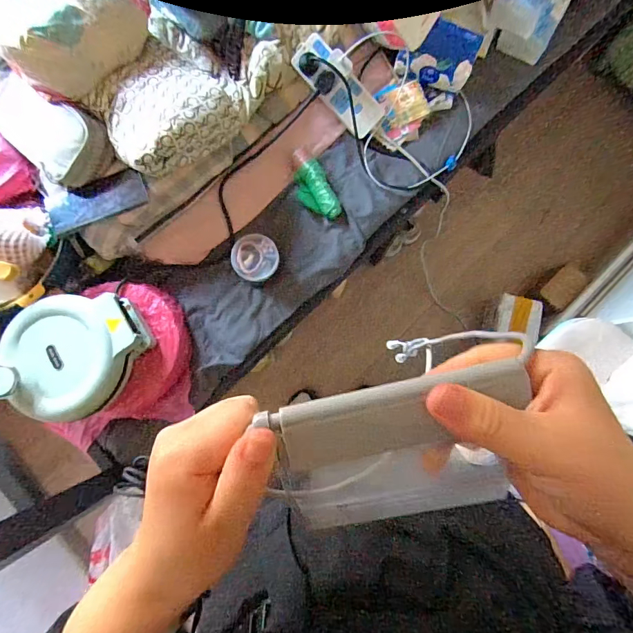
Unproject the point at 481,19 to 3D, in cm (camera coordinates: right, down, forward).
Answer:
(31.7, -57.0, 77.3)

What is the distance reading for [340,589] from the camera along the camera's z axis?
27.6 centimetres

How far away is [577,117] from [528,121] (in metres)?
0.14

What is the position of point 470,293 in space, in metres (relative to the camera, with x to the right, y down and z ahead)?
(0.477, -0.072, 1.248)

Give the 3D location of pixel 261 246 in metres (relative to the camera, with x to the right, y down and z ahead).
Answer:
(-0.099, -0.127, 0.726)

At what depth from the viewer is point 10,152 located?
665mm

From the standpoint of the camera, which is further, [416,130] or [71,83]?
[416,130]

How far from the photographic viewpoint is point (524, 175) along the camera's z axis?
1253 millimetres

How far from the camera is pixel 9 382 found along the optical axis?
0.59 metres

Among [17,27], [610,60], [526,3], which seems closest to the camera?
[17,27]

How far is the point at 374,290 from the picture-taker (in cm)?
119.0

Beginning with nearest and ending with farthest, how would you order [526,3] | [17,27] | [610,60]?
[17,27] → [526,3] → [610,60]

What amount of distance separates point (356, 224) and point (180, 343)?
389 millimetres

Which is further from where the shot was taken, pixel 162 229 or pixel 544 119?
pixel 544 119

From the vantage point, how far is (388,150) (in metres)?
0.79

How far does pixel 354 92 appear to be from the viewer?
751mm

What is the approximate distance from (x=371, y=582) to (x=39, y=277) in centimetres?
67.7

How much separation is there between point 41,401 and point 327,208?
570 millimetres

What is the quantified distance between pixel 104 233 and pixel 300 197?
35.3 cm

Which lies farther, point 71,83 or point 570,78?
point 570,78

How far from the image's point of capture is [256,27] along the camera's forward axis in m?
0.72

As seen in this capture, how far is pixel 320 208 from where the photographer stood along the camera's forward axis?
30.04 inches

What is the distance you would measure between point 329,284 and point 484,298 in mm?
675
